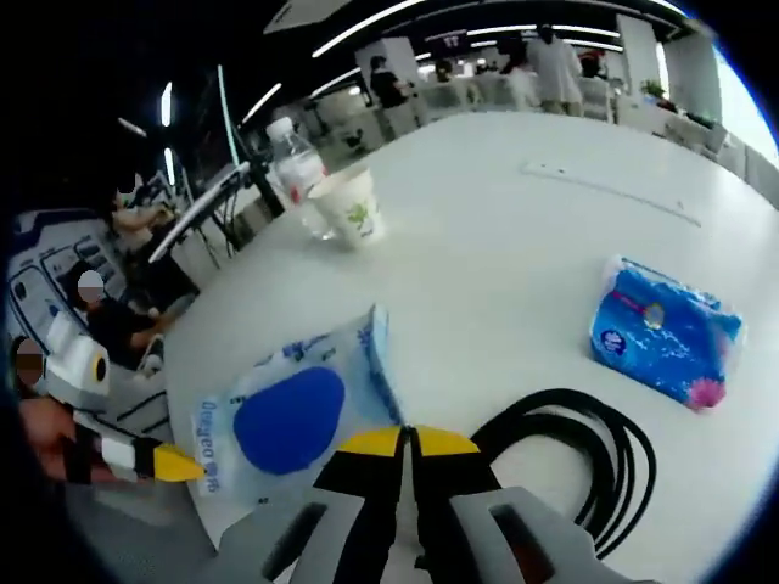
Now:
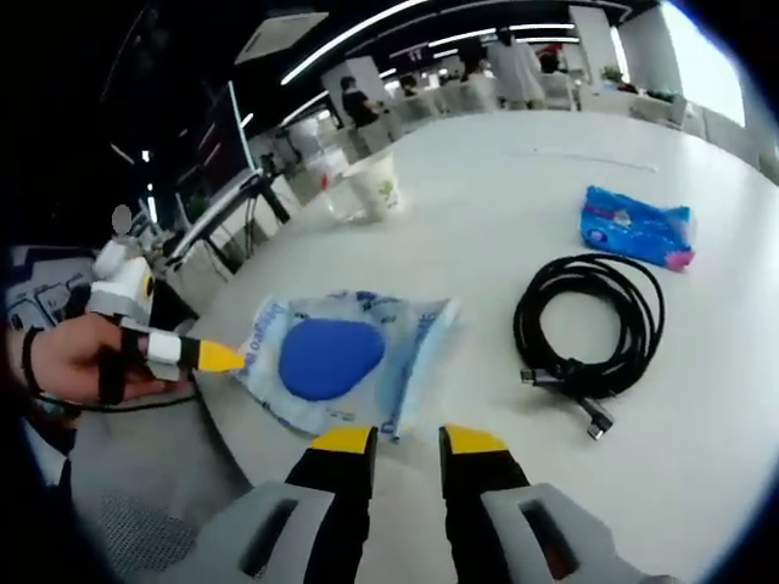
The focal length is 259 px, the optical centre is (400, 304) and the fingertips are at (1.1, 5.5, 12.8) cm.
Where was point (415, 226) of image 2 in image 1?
[386, 268]
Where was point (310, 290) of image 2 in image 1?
[262, 338]
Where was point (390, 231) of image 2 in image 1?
[359, 269]
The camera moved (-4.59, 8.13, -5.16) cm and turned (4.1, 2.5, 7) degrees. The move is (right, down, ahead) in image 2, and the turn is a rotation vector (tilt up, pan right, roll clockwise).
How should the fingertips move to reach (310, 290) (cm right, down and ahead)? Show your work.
In image 1: (262, 338)
Lens distortion: large, but it has little effect on this depth
With the camera's turn undone = (262, 338) rotated by (-4.1, -2.5, -7) degrees = (252, 376)
Parallax in y = 376 − 290 = 86 px
Pixels from centre = 376 − 304 = 72 px
Depth = (focal length × move down − pixels from centre × move ahead) / parallax = (259 × 8.13 − 72 × (-5.16)) / 86 = (2105.67 − (-371.52)) / 86 = 2477.19 / 86 = 28.8 cm
Right of the camera ≈ -10.5 cm
Down from the camera ≈ -1.7 cm
From the fingertips = (right, down, depth) − fingertips = (-10.5, -1.7, 28.8) − (1.1, 5.5, 12.8) = (-11.6, -7.2, 16.0) cm
If I closed now, would that point be between the fingertips? no
